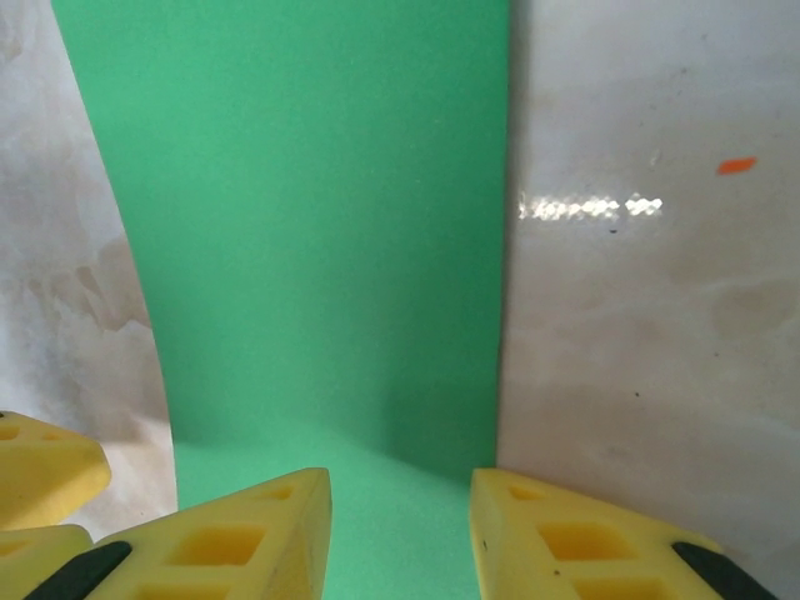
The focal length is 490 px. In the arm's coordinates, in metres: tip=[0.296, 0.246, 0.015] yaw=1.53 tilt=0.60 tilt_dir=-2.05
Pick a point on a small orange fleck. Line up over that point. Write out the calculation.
Small orange fleck: pixel (738, 165)
Where the gripper would land: (420, 474)
Gap right in the image ≈ 0.047 m
Gap up in the image ≈ 0.059 m
Image right, in the arm's axes = (cos(yaw), sin(yaw)) = (cos(1.53), sin(1.53)) = (0.041, 0.999)
Image up, in the arm's axes = (-sin(yaw), cos(yaw)) = (-0.999, 0.041)
Move = gap right × image right + gap up × image up = 0.047 × (0.041, 0.999) + 0.059 × (-0.999, 0.041) = (-0.057, 0.049) m
Goal = tip + move = (0.296, 0.246) + (-0.057, 0.049) = (0.239, 0.295) m
Length of the move = √((-0.057)² + 0.049²) = 0.075 m
Already lined up (within 0.02 m)? 0.075 ≥ 0.02, so no
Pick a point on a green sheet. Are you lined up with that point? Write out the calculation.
Green sheet: pixel (304, 150)
Where the gripper would land: (420, 474)
Gap right in the image ≈ -0.024 m
Gap up in the image ≈ 0.064 m
Image right, in the arm's axes = (cos(yaw), sin(yaw)) = (cos(1.53), sin(1.53)) = (0.041, 0.999)
Image up, in the arm's axes = (-sin(yaw), cos(yaw)) = (-0.999, 0.041)
Move = gap right × image right + gap up × image up = -0.024 × (0.041, 0.999) + 0.064 × (-0.999, 0.041) = (-0.065, -0.021) m
Goal = tip + move = (0.296, 0.246) + (-0.065, -0.021) = (0.231, 0.225) m
Length of the move = √((-0.065)² + (-0.021)²) = 0.068 m
Lined up (within 0.02 m)? 0.068 ≥ 0.02, so no
